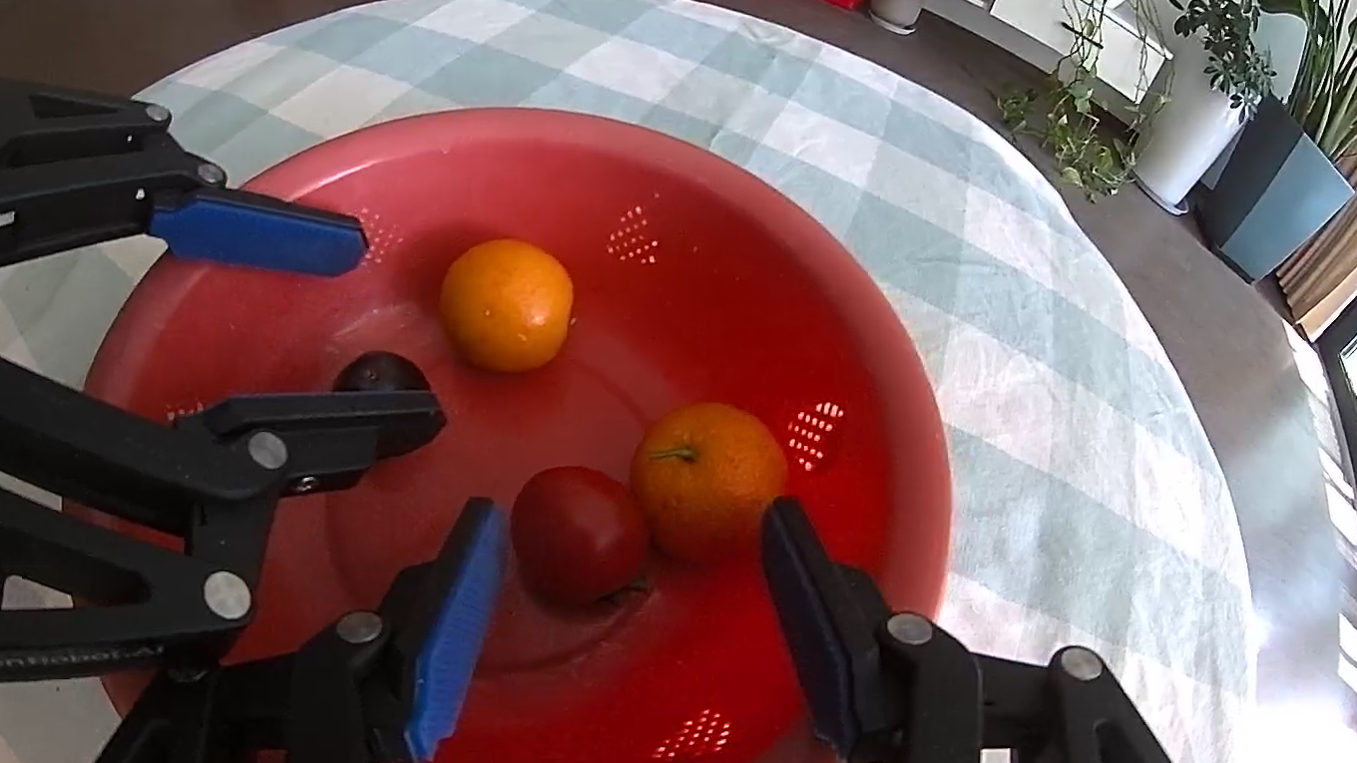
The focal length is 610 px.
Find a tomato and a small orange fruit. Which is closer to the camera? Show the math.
Tomato: at (581, 539), depth ≈ 13.1 cm
Small orange fruit: at (504, 296), depth ≈ 16.0 cm
Comparison: 13.1 < 16.0
Closer: tomato
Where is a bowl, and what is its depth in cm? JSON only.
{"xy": [631, 751], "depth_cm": 10.5}
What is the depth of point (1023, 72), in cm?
157.9
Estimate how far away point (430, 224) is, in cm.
17.7
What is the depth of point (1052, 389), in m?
0.21
